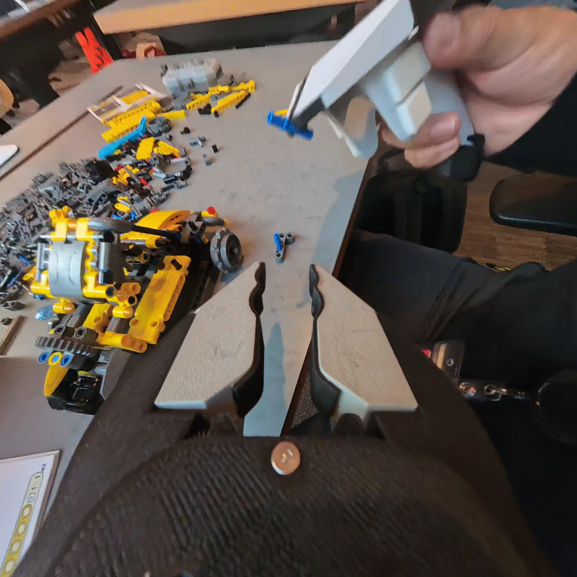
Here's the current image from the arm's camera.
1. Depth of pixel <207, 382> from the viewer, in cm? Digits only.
6.9
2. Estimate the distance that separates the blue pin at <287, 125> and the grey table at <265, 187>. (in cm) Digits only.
17.4
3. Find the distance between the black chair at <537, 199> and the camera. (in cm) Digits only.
26.8
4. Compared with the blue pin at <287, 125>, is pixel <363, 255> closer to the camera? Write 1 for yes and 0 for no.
0
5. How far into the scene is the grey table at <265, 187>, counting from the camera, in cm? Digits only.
28.7
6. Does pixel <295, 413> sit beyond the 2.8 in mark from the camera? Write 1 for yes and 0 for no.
1
